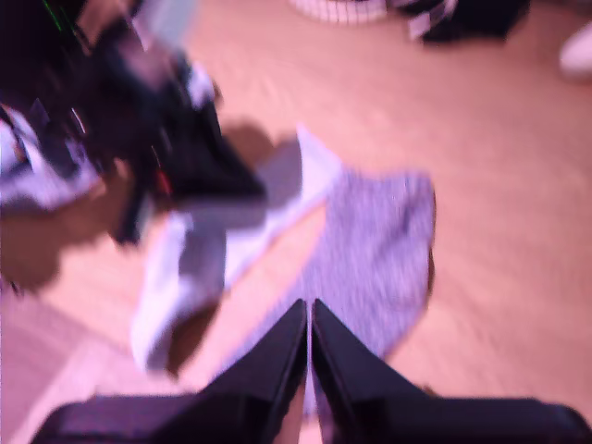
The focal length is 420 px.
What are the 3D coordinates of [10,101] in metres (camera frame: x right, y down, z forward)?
(-0.162, -0.068, 0.233)

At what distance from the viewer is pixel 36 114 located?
9.48 inches

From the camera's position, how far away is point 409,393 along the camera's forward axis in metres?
0.08

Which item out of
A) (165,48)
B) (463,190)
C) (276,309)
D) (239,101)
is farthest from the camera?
(239,101)

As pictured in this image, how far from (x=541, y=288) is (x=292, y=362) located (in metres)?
0.28

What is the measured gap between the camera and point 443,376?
11.20 inches

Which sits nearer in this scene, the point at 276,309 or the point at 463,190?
the point at 276,309

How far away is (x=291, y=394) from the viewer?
93 millimetres

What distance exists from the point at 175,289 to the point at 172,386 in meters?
0.07

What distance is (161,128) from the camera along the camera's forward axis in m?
0.27

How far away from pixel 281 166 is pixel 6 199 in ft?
0.83

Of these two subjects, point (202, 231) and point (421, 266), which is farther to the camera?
point (202, 231)

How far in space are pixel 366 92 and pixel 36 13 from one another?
0.991 feet

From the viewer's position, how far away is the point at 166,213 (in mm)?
370

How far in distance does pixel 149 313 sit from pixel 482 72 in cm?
39.3

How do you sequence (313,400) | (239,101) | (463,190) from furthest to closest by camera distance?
(239,101) > (463,190) > (313,400)

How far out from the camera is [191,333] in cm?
31.5

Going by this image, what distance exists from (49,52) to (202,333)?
20.5cm

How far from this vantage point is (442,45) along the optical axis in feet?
1.51

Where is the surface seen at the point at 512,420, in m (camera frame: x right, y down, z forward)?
(0.027, 0.025, 0.053)

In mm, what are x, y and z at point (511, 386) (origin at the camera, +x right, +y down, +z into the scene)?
(138, 107, 278)

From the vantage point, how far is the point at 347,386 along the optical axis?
0.267 feet

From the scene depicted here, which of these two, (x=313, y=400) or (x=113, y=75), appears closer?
(x=113, y=75)
